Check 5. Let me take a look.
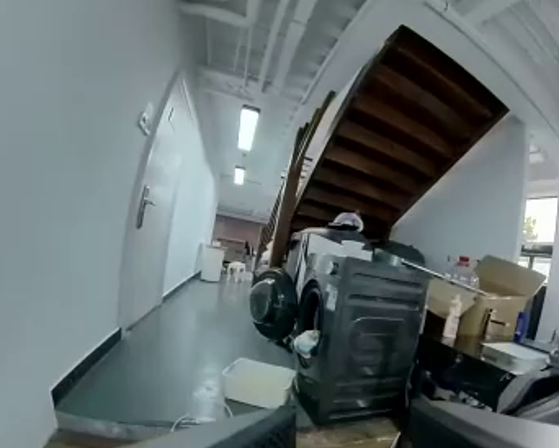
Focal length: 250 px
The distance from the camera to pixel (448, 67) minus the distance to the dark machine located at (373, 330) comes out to 57 centimeters.
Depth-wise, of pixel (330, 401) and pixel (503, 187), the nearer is pixel (330, 401).
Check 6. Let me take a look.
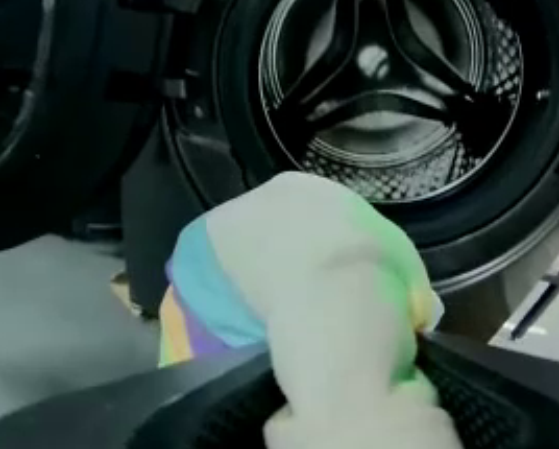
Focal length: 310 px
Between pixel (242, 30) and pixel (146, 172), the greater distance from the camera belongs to pixel (146, 172).
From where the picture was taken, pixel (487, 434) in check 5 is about 4 centimeters away.
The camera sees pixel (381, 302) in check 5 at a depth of 105 centimeters.
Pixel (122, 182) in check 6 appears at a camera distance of 40 centimeters.
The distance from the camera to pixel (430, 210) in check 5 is 238 centimeters.
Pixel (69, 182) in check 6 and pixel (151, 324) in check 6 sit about 33 centimeters from each other.
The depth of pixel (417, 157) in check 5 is 229 centimeters.
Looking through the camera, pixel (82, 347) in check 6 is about 49 centimeters away.
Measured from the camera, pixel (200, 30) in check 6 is 27 centimeters away.
